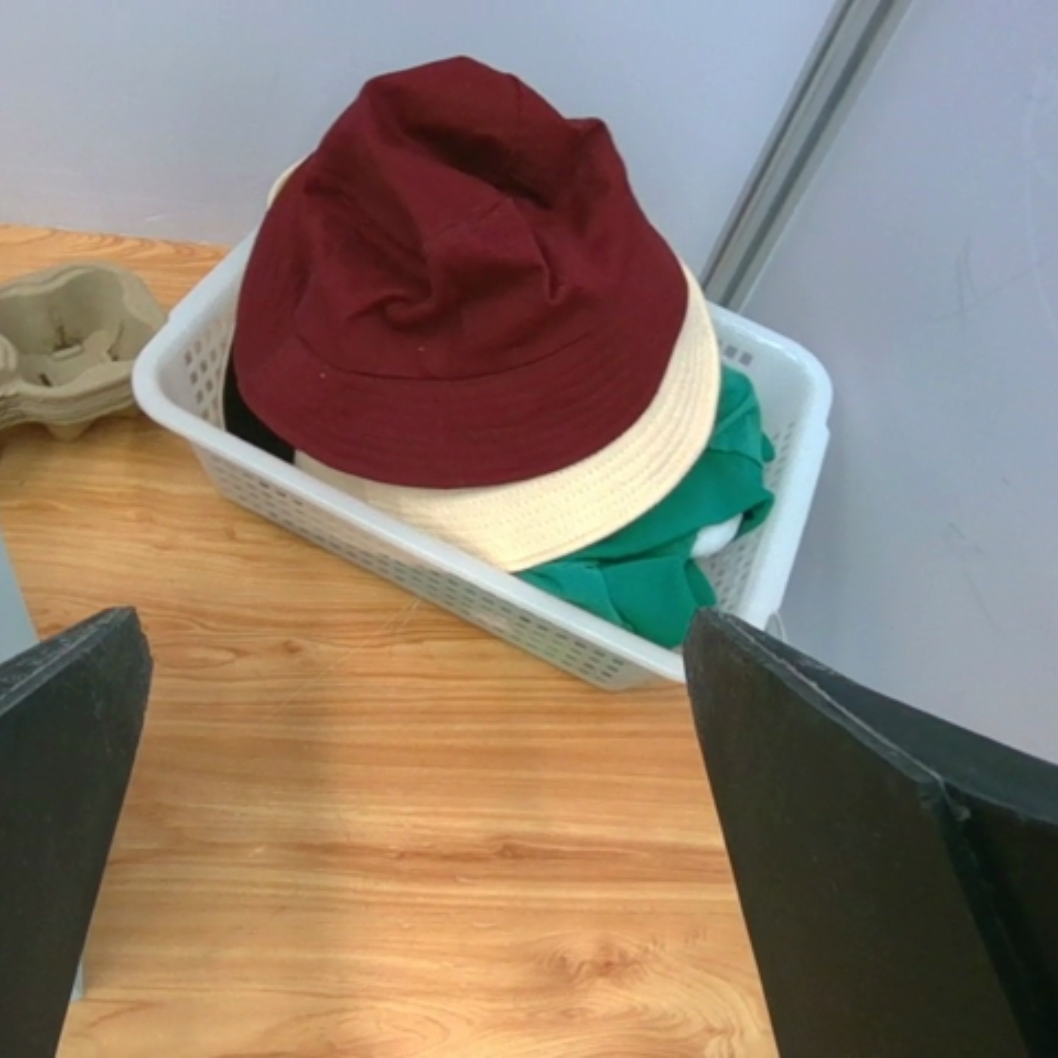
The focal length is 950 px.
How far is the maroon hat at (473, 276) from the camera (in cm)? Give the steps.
Actual size: about 19.1 cm
Opposite edges: (372, 480), (556, 111)
Size in the image = sqrt((556 - 372)^2 + (480 - 111)^2) = 412 px
Distance = focal length * actual size / size in the image = 950 * 19.1 / 412 = 44.0 cm
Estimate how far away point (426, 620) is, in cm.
55.5
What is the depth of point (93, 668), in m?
0.126
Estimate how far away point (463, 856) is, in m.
0.480
